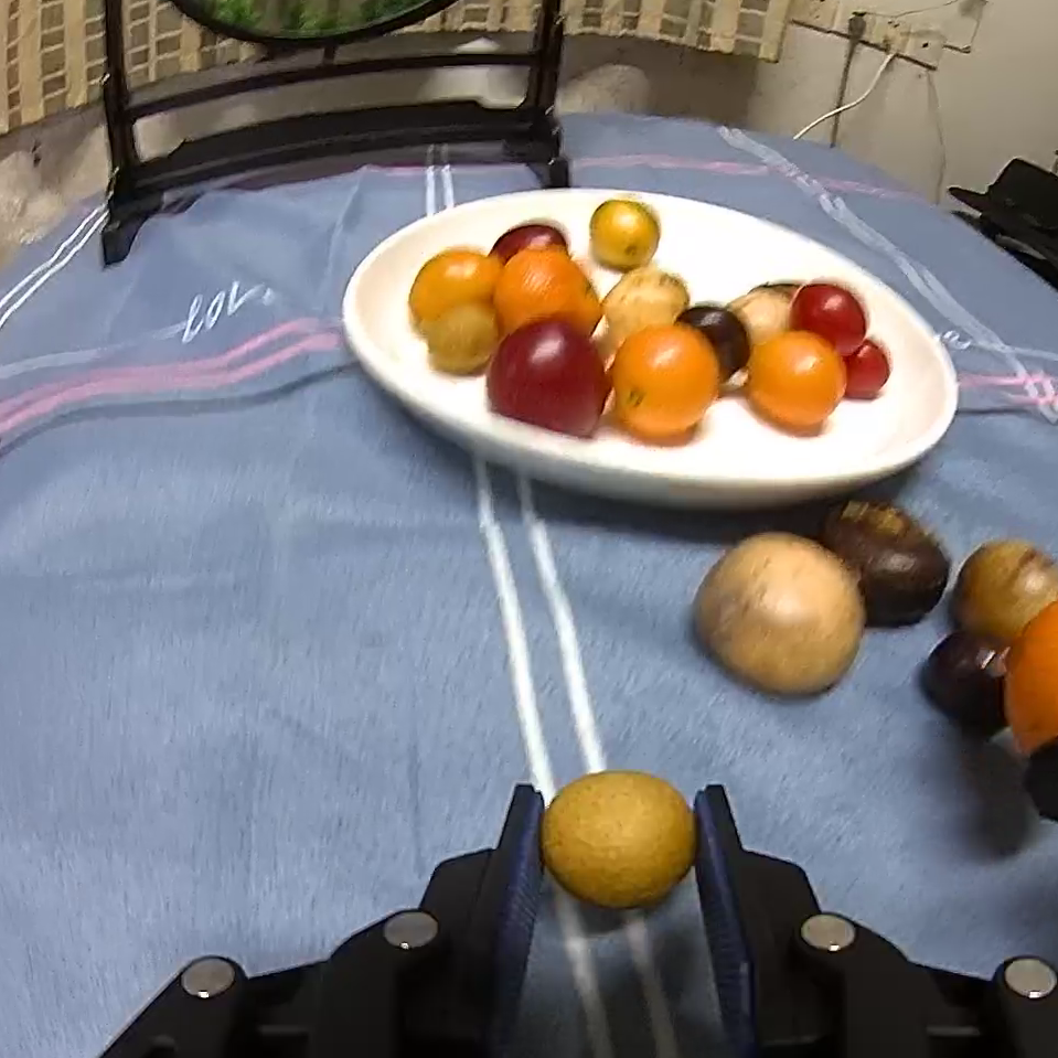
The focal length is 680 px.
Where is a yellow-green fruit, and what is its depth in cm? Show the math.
Location: (618, 834)
Opposite edges: (617, 771), (617, 908)
Apparent size = 908 - 771 = 137 px
Physical size: about 2.3 cm
Distance = focal length * physical size / apparent size = 680 * 2.3 / 137 = 11.4 cm
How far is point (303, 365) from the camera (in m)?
0.235
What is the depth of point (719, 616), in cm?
17.1
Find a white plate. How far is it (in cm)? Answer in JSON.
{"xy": [790, 476], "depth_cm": 18.4}
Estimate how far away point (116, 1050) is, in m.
0.048
